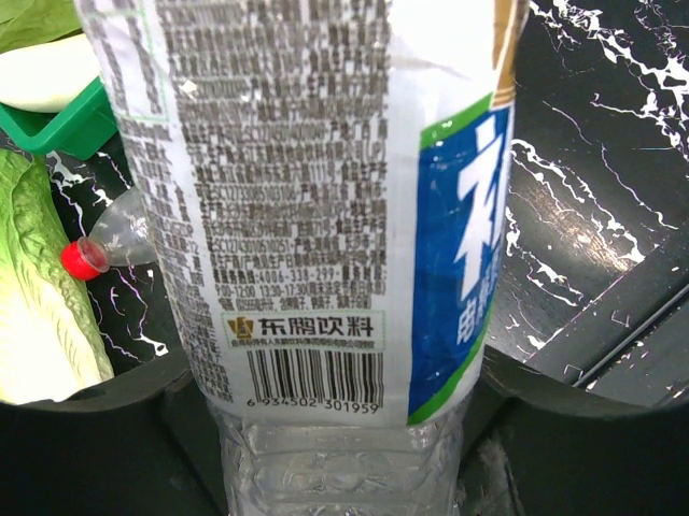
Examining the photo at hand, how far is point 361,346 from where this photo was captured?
6.7 cm

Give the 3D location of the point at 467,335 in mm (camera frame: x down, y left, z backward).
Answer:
(12, -20, -69)

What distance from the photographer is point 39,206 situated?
337 millimetres

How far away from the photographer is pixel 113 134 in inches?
15.47

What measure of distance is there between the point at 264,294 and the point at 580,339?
1.104 ft

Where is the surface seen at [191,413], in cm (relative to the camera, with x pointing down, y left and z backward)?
(2.9, 3.0, -8.0)

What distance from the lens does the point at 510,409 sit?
0.226 ft

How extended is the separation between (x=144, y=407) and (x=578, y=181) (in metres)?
0.37

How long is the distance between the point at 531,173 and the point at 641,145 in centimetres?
9.2

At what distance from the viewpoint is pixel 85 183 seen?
38.8 centimetres

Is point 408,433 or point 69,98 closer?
point 408,433

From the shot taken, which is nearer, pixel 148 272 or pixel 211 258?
pixel 211 258

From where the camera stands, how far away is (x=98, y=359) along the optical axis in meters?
0.32

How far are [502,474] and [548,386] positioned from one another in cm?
1.8

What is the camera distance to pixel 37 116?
356 mm

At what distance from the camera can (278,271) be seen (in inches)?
2.38

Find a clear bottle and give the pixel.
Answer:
(312,215)
